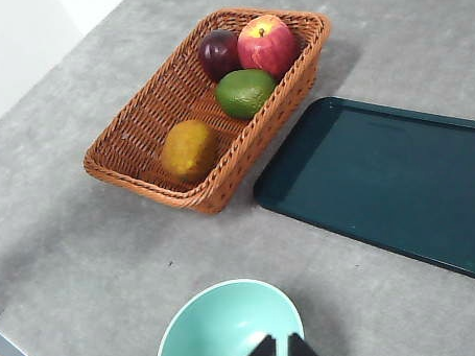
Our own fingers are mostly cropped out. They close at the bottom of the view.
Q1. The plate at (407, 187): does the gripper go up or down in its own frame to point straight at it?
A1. The gripper should go down.

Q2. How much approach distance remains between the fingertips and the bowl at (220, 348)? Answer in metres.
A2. The bowl at (220, 348) is 0.245 metres ahead.

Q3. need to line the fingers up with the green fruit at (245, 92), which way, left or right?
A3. I'm going with left.

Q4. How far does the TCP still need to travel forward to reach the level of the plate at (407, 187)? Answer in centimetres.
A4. Around 33.6 centimetres forward.

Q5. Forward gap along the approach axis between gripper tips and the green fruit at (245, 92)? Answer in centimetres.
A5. That'd be 44.5 centimetres.

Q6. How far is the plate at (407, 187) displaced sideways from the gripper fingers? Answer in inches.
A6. From here, 4.8 inches to the right.

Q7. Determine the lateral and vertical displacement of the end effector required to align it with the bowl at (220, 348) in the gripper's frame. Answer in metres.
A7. It's 0.052 metres to the left and 0.168 metres down.

